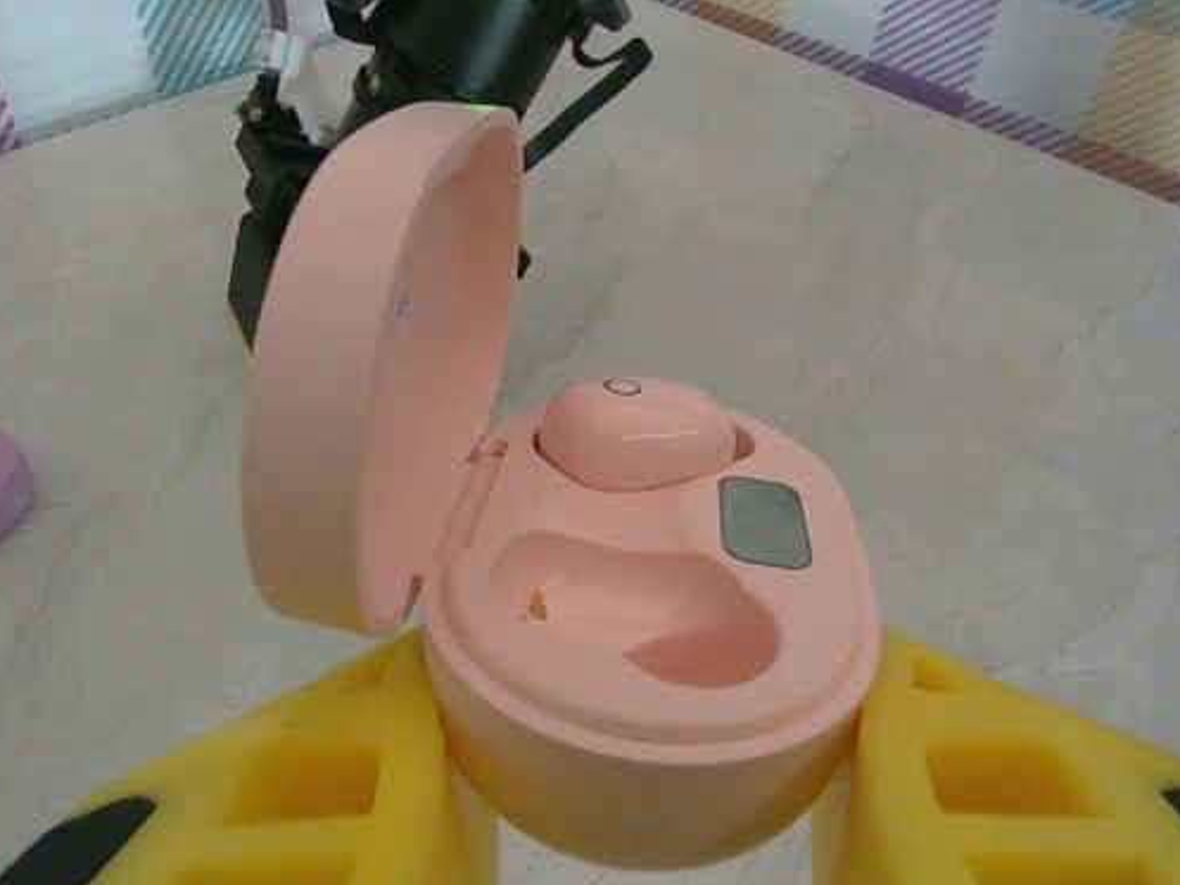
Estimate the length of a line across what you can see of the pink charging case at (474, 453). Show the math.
Actual span ≈ 5.6 cm
Edge pixels: (285, 243), (798, 815)
Span in the image = √((798 − 285)² + (815 − 243)²) = 768 px
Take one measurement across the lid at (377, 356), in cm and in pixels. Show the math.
Actual span ≈ 4.2 cm
Edge pixels: (325, 622), (428, 106)
Span in the image = √((428 − 325)² + (622 − 106)²) = 526 px
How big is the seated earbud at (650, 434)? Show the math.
Actual span ≈ 2.1 cm
Edge pixels: (540, 434), (734, 434)
Span in the image = 734 − 540 = 194 px
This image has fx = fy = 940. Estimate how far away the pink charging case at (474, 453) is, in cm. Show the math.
Distance from the camera = focal length × actual span ÷ span in the image = 940 × 5.6 ÷ 768 = 6.9 cm
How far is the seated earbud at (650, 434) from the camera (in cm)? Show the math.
Distance from the camera = focal length × actual span ÷ span in the image = 940 × 2.1 ÷ 194 = 10.2 cm
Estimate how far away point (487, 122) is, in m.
0.085
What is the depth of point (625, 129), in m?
0.615
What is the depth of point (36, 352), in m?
0.404
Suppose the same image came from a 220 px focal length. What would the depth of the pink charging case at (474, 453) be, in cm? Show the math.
Distance from the camera = focal length × actual span ÷ span in the image = 220 × 5.6 ÷ 768 = 1.6 cm
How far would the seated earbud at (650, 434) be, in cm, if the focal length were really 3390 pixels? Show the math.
Distance from the camera = focal length × actual span ÷ span in the image = 3390 × 2.1 ÷ 194 = 36.7 cm
